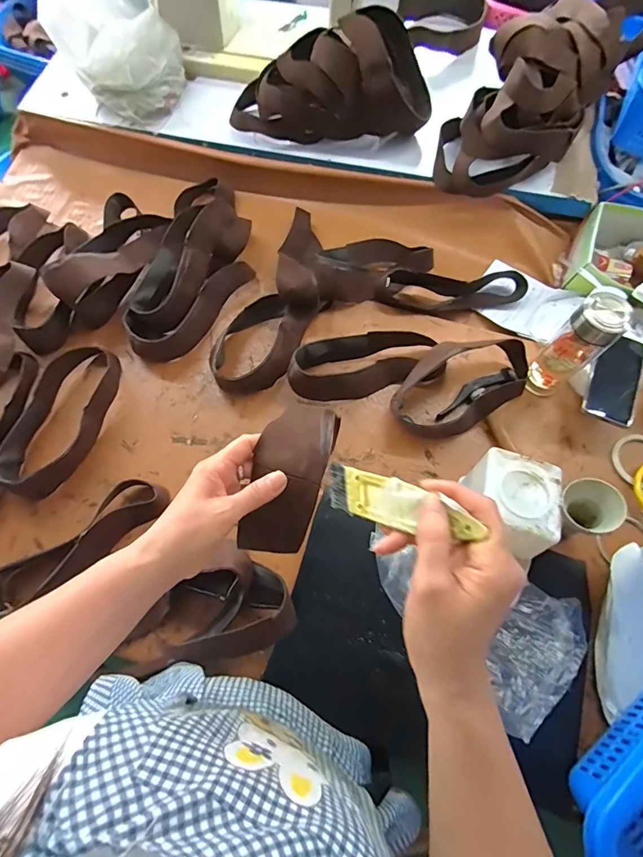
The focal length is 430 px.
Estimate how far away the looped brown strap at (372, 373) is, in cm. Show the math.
Edges: (288, 368), (435, 345)
Physical span across the view ≈ 26.4 cm
Span in the image = √((435 − 288)² + (368 − 345)²) = 149 px
Distance from the camera = focal length × physical span / span in the image = 430 × 26.4 / 149 = 76.2 cm
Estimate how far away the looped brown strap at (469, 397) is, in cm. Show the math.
Edges: (399, 423), (521, 341)
Physical span across the view ≈ 25.1 cm
Span in the image = √((521 − 399)² + (423 − 341)²) = 147 px
Distance from the camera = focal length × physical span / span in the image = 430 × 25.1 / 147 = 73.4 cm
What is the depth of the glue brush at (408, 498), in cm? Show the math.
Edges: (329, 482), (488, 535)
Physical span across the view ≈ 12.4 cm
Span in the image = √((488 − 329)² + (535 − 482)²) = 168 px
Distance from the camera = focal length × physical span / span in the image = 430 × 12.4 / 168 = 31.7 cm
